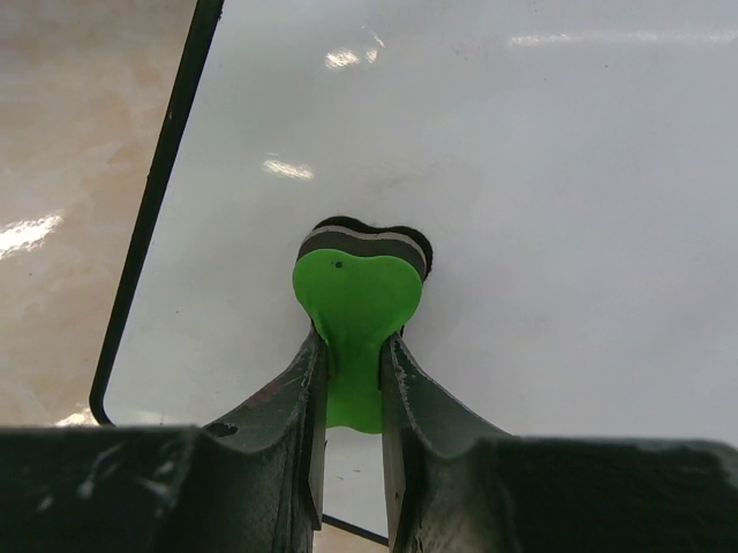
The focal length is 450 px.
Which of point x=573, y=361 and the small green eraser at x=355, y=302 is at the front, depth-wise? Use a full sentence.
Out of point x=573, y=361 and the small green eraser at x=355, y=302, closest to the camera is the small green eraser at x=355, y=302.
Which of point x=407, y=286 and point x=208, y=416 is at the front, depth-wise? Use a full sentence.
Out of point x=407, y=286 and point x=208, y=416, closest to the camera is point x=407, y=286.
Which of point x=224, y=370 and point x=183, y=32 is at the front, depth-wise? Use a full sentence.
Out of point x=224, y=370 and point x=183, y=32, closest to the camera is point x=224, y=370.
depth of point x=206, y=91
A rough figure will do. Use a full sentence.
The z-distance from the camera to point x=206, y=91 is 0.12 metres.
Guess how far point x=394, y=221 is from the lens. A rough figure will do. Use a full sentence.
Judging by eye, point x=394, y=221 is 0.14 metres from the camera.
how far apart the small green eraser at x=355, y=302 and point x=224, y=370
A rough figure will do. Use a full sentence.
Going straight from the small green eraser at x=355, y=302 to point x=224, y=370 covers 0.08 metres.
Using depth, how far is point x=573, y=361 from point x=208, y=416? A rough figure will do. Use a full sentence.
The vector from point x=573, y=361 to point x=208, y=416 has a length of 0.15 metres.
